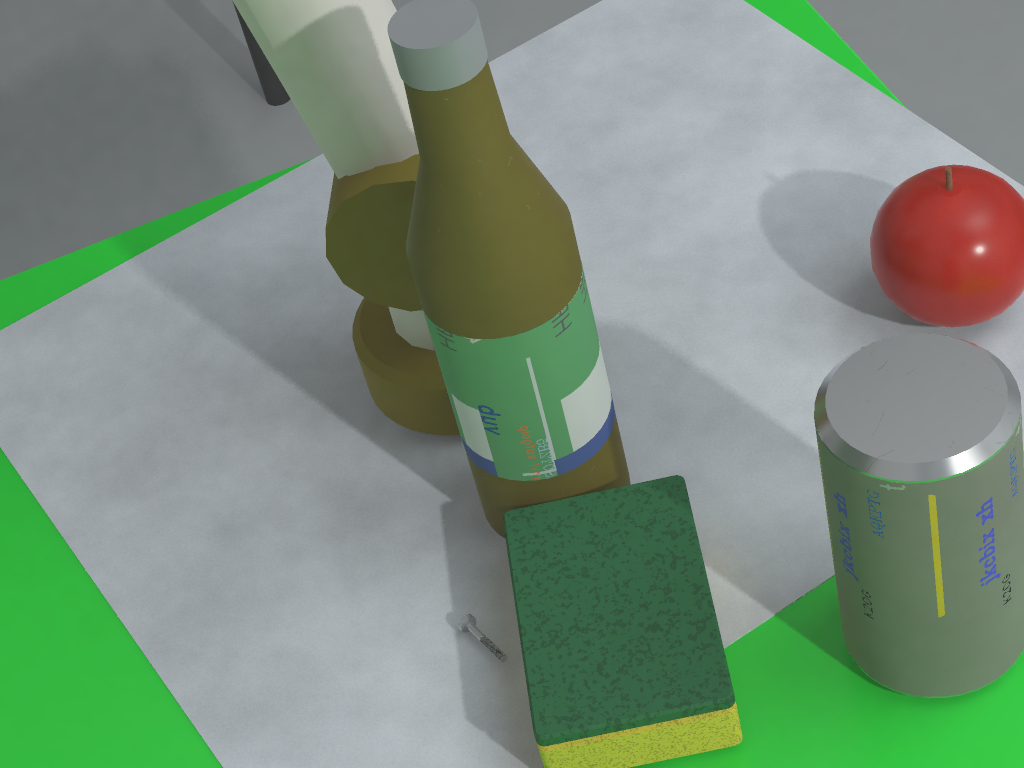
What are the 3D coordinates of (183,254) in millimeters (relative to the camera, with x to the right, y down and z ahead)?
(-154, -61, 1016)

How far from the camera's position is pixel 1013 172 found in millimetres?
1967

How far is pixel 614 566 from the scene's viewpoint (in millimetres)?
794

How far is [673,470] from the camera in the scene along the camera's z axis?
2.827 feet

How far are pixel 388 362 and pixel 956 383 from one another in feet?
0.882

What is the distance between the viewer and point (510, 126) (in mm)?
1038

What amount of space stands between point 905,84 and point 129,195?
77.9 centimetres

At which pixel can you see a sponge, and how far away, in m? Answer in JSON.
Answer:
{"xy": [619, 628], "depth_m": 0.774}

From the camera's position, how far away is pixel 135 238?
3.390 ft

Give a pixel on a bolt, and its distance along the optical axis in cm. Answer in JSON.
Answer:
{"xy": [470, 626], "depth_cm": 81.9}

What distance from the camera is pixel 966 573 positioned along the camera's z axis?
2.336 ft

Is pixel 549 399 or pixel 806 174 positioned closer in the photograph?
pixel 549 399

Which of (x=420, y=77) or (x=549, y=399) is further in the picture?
(x=549, y=399)

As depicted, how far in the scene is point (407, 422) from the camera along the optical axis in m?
0.898

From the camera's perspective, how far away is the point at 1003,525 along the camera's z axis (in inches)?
27.85

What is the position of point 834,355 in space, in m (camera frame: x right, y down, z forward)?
(0.132, -0.012, 0.889)

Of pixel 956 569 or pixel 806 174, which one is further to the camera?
pixel 806 174

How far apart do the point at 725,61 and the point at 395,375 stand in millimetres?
266

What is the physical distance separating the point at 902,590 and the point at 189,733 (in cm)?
27.6
